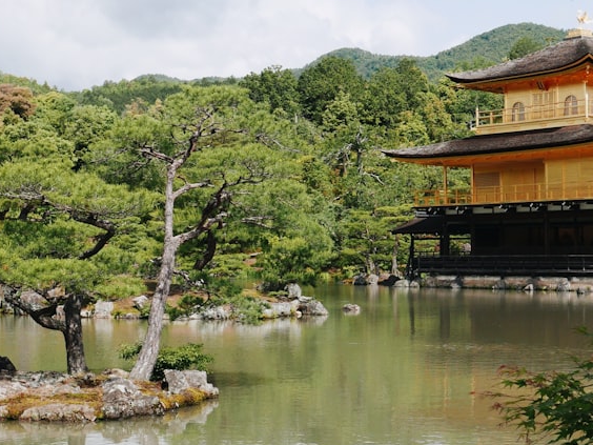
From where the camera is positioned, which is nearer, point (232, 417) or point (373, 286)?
point (232, 417)

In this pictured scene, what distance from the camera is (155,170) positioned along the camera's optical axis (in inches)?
578

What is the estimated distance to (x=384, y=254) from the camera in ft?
139

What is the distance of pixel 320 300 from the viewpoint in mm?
33796

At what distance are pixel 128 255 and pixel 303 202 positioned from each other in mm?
2453

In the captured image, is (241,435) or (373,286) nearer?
(241,435)

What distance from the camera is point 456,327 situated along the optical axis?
2304 centimetres

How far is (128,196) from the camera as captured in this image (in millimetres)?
13385

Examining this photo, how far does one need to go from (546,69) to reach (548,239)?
614 cm

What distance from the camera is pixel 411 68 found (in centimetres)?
7630

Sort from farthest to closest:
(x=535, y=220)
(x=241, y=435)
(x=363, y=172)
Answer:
(x=363, y=172) > (x=535, y=220) > (x=241, y=435)

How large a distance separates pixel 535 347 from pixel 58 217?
30.5ft

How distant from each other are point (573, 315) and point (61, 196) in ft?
50.3

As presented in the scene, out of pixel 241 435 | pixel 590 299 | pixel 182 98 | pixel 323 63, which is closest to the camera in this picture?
pixel 241 435

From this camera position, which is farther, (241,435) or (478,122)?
(478,122)

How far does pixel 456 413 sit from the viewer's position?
1262cm

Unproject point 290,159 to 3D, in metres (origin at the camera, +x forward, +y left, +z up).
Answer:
(14.70, 0.08, 0.88)

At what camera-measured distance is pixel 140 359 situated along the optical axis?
13.9 meters

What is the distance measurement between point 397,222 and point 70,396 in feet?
96.0

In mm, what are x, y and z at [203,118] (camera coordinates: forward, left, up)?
(13937, 1213, 1360)

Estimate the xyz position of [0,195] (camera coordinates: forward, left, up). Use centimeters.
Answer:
(1333, 366, 33)

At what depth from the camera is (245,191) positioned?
1421 centimetres

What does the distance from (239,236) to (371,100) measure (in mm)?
53371
